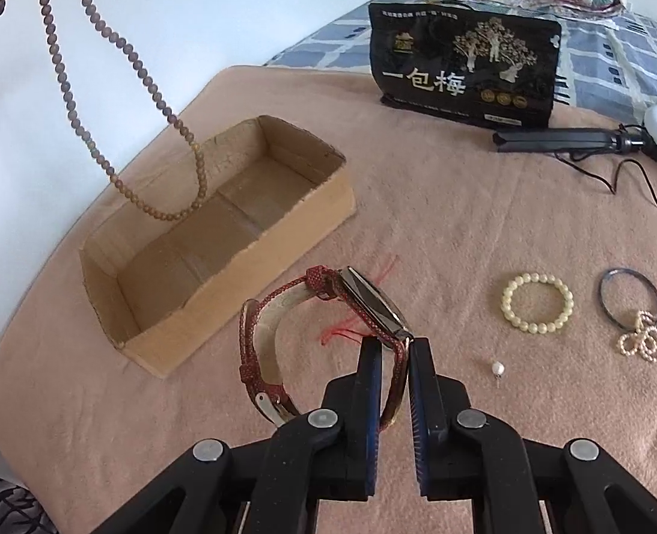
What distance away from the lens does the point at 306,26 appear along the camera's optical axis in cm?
77.3

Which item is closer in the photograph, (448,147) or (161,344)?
(161,344)

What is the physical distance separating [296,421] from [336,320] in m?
0.220

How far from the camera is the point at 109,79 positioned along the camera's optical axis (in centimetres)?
44.9

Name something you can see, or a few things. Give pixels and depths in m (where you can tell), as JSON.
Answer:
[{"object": "wooden bead necklace", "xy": [85, 29]}, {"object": "loose pearl", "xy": [496, 367], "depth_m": 0.241}, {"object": "cardboard box", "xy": [278, 228], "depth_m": 0.290}, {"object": "red-strap watch", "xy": [325, 319], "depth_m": 0.302}, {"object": "cream bead bracelet", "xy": [538, 302]}, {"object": "pink blanket", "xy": [565, 398], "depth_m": 0.216}]

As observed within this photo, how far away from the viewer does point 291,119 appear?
0.496 meters

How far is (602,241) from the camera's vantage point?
0.929ft

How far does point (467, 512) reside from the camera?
192mm

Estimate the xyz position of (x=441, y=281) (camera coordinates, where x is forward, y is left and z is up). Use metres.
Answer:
(0.300, -0.094, -0.013)

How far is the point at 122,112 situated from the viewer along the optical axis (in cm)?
49.6

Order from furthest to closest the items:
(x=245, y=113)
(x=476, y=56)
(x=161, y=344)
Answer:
(x=245, y=113) → (x=476, y=56) → (x=161, y=344)

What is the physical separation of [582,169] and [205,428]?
1.510ft

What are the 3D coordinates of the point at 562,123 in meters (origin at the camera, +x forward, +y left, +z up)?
(0.383, -0.297, 0.187)

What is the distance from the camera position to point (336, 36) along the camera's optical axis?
0.736 metres

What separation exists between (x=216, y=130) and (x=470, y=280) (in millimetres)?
433

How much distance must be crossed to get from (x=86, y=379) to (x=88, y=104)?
1.285 feet

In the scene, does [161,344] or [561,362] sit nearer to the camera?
[561,362]

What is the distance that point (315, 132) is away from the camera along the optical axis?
466 mm
